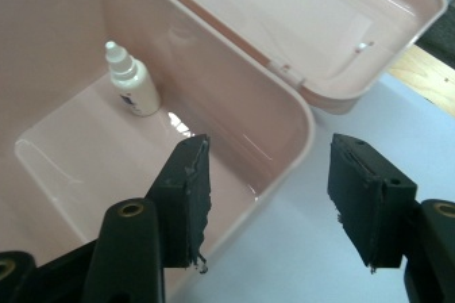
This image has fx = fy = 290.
Quick one: the small white dropper bottle at 131,80 narrower than 54 millimeters? Return a boolean.
true

Does the small white dropper bottle at 131,80 need to be pushed right or left to be horizontally centred in the photo?
right

